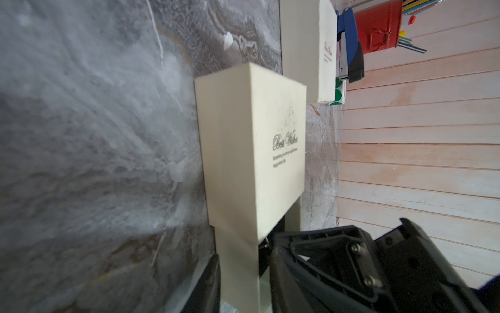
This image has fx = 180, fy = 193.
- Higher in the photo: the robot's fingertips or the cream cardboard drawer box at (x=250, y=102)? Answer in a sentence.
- The cream cardboard drawer box at (x=250, y=102) is higher in the photo.
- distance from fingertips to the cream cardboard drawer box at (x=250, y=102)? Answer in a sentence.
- The Euclidean distance from the gripper fingertips to the cream cardboard drawer box at (x=250, y=102) is 8 cm.
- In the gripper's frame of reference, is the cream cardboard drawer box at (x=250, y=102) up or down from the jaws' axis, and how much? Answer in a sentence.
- In the gripper frame, the vertical correction needed to align with the cream cardboard drawer box at (x=250, y=102) is 7 cm up.
